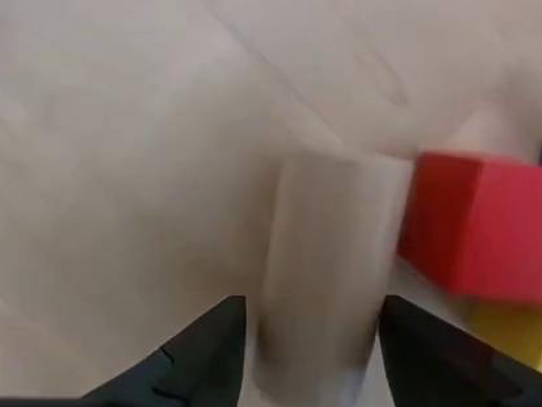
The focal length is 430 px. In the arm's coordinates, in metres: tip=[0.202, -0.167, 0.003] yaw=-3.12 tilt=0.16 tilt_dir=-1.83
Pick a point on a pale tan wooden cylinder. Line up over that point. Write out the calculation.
Pale tan wooden cylinder: at (326, 268)
Where the gripper would land: (312, 311)
Offset right in the image ≈ 0.000 m
Offset up in the image ≈ 0.015 m
Image right, in the arm's axes = (cos(yaw), sin(yaw)) = (cos(-3.12), sin(-3.12)) = (-1.000, -0.022)
Image up, in the arm's axes = (-sin(yaw), cos(yaw)) = (0.022, -1.000)
Move = offset right * image right + offset up * image up = 0.000 * (-1.000, -0.022) + 0.015 * (0.022, -1.000) = (0.000, -0.015) m
Goal = tip + move = (0.202, -0.167) + (0.000, -0.015) = (0.202, -0.182) m
Length of the move = sqrt(0.000^2 + (-0.015)^2) = 0.015 m
Already lined up (within 0.02 m)? 0.015 < 0.02, so yes
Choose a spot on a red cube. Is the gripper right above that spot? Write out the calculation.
Red cube: at (501, 226)
Where the gripper would land: (312, 311)
Offset right in the image ≈ 0.038 m
Offset up in the image ≈ 0.025 m
Image right, in the arm's axes = (cos(yaw), sin(yaw)) = (cos(-3.12), sin(-3.12)) = (-1.000, -0.022)
Image up, in the arm's axes = (-sin(yaw), cos(yaw)) = (0.022, -1.000)
Move = offset right * image right + offset up * image up = 0.038 * (-1.000, -0.022) + 0.025 * (0.022, -1.000) = (-0.037, -0.026) m
Goal = tip + move = (0.202, -0.167) + (-0.037, -0.026) = (0.165, -0.193) m
Length of the move = sqrt((-0.037)^2 + (-0.026)^2) = 0.045 m
Lined up (within 0.02 m)? 0.045 >= 0.02, so no
